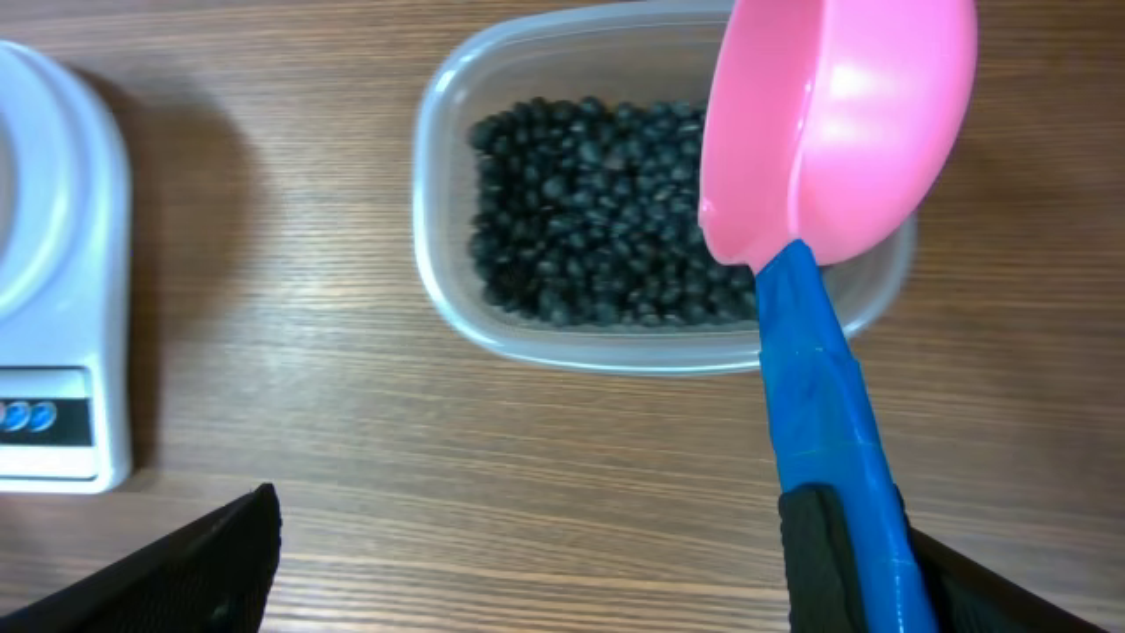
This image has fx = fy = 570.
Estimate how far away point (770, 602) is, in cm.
24.3
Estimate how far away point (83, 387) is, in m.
0.265
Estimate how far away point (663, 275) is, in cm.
22.4
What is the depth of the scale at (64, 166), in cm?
27.3
